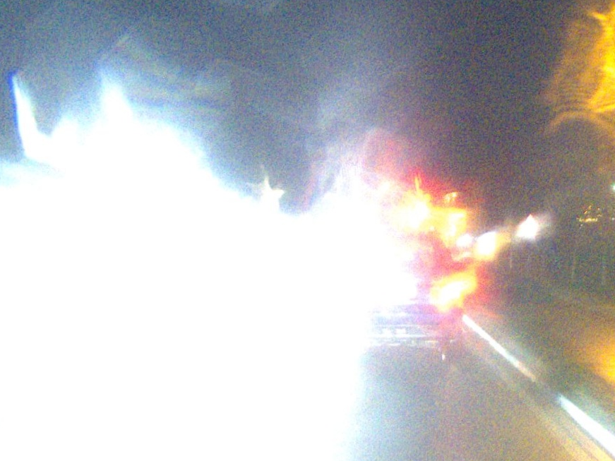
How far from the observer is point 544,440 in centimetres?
901

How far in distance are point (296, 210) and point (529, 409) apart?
13.7 ft

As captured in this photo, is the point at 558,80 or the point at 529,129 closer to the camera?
the point at 558,80

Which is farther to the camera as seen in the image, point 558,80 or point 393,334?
point 558,80

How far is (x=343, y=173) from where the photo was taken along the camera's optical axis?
1367cm

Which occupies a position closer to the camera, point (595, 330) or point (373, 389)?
point (373, 389)

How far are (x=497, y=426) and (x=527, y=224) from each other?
54.8 m

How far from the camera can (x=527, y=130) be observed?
207ft

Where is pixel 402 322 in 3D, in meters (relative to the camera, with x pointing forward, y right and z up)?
(13.68, 1.15, -1.06)

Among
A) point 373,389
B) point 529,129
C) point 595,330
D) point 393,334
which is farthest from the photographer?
point 529,129

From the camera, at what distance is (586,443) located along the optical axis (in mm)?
8863

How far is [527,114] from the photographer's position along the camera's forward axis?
63.2m

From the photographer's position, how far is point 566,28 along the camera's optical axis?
23.3 metres

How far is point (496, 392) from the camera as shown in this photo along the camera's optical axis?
1182 centimetres

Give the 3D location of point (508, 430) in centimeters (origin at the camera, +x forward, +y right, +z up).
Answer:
(946, 168, -161)

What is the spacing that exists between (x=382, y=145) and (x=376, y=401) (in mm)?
3668

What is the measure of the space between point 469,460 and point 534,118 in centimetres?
5659

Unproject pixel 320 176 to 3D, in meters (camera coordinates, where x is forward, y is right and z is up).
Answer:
(13.63, 0.16, 0.61)

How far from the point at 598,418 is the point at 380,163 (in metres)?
5.20

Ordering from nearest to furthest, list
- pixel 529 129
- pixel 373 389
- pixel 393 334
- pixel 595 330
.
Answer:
pixel 373 389, pixel 393 334, pixel 595 330, pixel 529 129

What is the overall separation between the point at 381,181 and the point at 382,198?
0.68ft

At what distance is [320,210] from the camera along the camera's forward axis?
1372 cm

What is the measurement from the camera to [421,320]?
13.7 m
